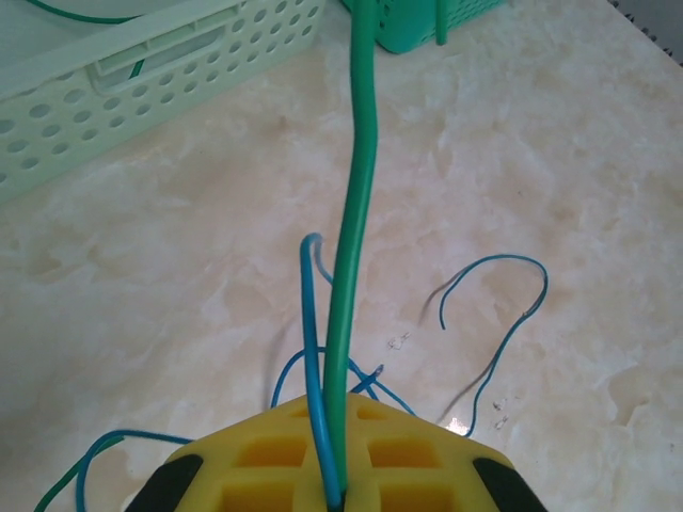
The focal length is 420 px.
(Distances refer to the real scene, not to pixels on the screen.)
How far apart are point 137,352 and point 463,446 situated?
179 mm

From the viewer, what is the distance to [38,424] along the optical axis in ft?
0.599

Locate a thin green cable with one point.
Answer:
(356, 214)

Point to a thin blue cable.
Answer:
(312, 321)

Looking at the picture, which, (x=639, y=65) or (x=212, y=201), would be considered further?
(x=639, y=65)

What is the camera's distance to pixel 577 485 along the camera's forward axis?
241mm

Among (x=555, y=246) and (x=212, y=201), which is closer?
(x=212, y=201)

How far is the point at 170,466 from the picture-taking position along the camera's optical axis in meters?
0.061

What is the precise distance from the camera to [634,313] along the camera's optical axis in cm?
29.7

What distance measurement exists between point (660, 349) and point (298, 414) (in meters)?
0.320

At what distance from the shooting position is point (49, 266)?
20.4cm

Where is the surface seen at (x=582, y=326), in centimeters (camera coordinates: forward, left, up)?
(28.0, -16.7, -4.5)

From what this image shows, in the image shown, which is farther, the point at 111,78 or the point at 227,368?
the point at 227,368

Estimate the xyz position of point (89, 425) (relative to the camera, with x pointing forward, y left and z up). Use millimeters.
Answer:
(187, 111, -75)

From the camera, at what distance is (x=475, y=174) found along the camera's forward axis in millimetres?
299

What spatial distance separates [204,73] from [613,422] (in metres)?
0.323

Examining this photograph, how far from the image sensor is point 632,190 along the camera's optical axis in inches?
13.38

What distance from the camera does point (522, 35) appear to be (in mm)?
368

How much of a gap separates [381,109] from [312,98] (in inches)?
1.97
